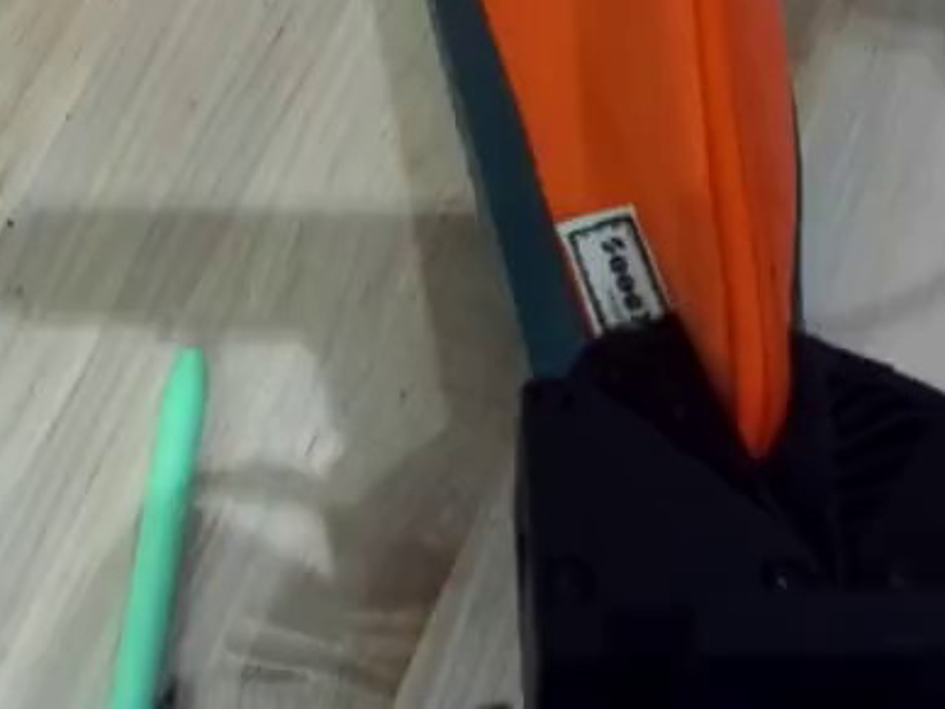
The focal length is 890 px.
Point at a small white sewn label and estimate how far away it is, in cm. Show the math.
Position in the image: (607, 257)
Endpoints: (579, 281), (652, 255)
Span in the image = sqrt((652 - 579)**2 + (281 - 255)**2) = 77 px
Actual span ~ 1.6 cm
Distance = focal length * actual span / span in the image = 890 * 1.6 / 77 = 18.5 cm
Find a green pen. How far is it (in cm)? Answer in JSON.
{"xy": [169, 481], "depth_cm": 21.5}
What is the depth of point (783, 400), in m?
0.165
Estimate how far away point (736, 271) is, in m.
0.165
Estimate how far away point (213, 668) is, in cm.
21.8
